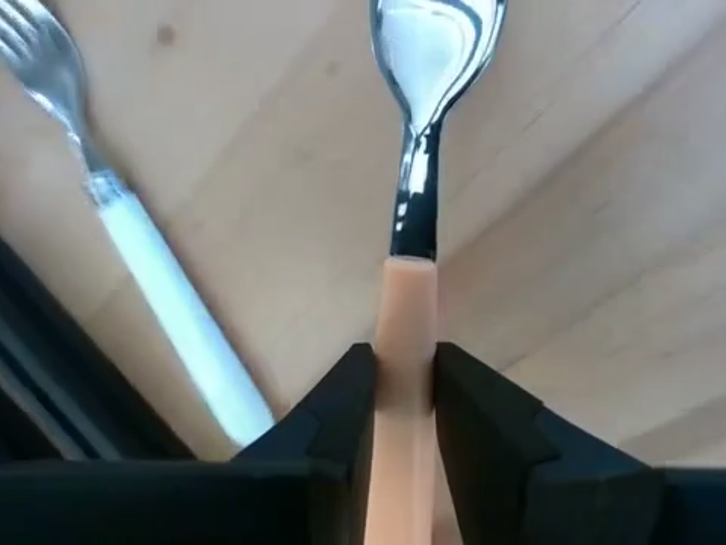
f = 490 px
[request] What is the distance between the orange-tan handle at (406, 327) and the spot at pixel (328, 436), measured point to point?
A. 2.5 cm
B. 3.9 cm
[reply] B. 3.9 cm
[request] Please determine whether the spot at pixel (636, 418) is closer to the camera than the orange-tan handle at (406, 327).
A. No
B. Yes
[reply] A. No
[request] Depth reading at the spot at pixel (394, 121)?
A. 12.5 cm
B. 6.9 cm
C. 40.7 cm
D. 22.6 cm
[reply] A. 12.5 cm
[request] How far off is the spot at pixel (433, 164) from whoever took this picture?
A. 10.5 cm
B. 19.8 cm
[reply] A. 10.5 cm
